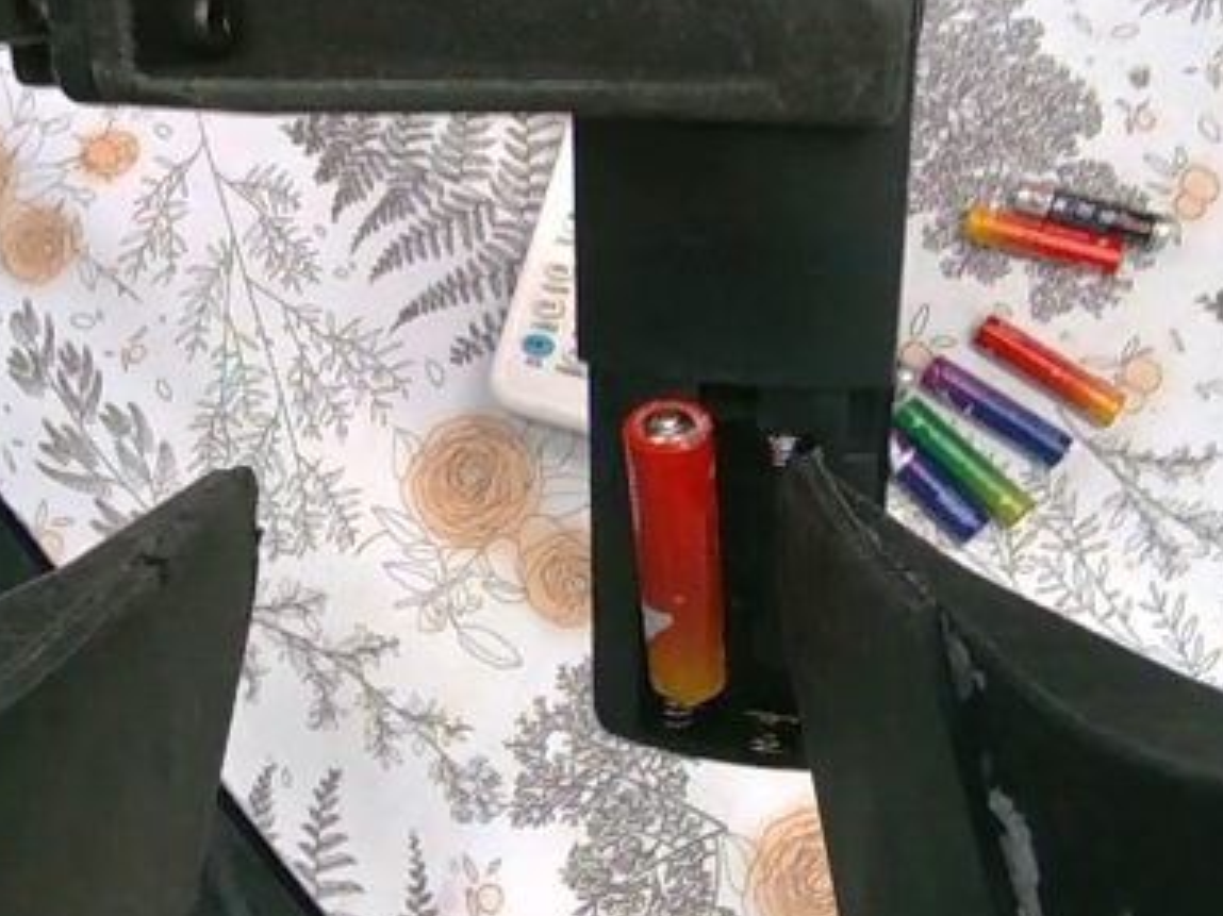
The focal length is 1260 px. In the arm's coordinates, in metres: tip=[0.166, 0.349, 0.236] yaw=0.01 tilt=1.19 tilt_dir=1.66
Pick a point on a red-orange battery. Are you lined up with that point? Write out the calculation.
Red-orange battery: at (672, 454)
Spot straight below the gripper: (675, 638)
Gap right in the image ≈ 0.018 m
Gap up in the image ≈ 0.005 m
Image right, in the arm's axes = (cos(yaw), sin(yaw)) = (cos(0.01), sin(0.01)) = (1.000, 0.010)
Image up, in the arm's axes = (-sin(yaw), cos(yaw)) = (-0.010, 1.000)
Move = gap right × image right + gap up × image up = 0.018 × (1.000, 0.010) + 0.005 × (-0.010, 1.000) = (0.018, 0.005) m
New position = tip + move = (0.166, 0.349) + (0.018, 0.005) = (0.184, 0.354) m
Length of the move = √(0.018² + 0.005²) = 0.019 m
Lined up (within 0.02 m)? 0.019 < 0.02, so yes
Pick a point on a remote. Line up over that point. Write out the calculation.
Remote: at (538, 375)
Spot straight below the gripper: (675, 638)
Gap right in the image ≈ -0.035 m
Gap up in the image ≈ 0.071 m
Image right, in the arm's axes = (cos(yaw), sin(yaw)) = (cos(0.01), sin(0.01)) = (1.000, 0.010)
Image up, in the arm's axes = (-sin(yaw), cos(yaw)) = (-0.010, 1.000)
Move = gap right × image right + gap up × image up = -0.035 × (1.000, 0.010) + 0.071 × (-0.010, 1.000) = (-0.036, 0.071) m
New position = tip + move = (0.166, 0.349) + (-0.036, 0.071) = (0.130, 0.420) m
Length of the move = √((-0.036)² + 0.071²) = 0.080 m
Lined up to begin with (within 0.02 m)? 0.080 ≥ 0.02, so no
